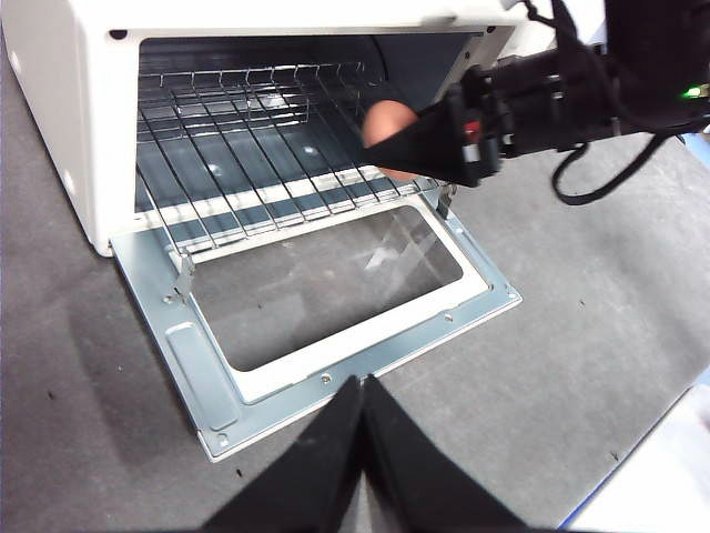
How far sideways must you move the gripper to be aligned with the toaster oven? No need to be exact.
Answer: left 7 cm
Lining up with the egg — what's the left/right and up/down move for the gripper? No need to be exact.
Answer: right 2 cm; up 5 cm
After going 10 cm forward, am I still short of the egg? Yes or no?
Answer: yes
